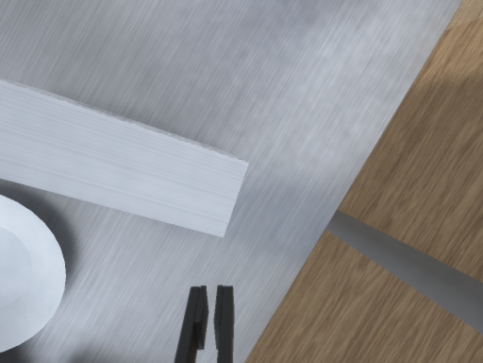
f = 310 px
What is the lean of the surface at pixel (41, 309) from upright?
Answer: 61 deg
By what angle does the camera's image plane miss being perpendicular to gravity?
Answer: 15 deg
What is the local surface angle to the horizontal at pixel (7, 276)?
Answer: 0 deg
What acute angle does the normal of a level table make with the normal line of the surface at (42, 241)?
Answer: 29 deg
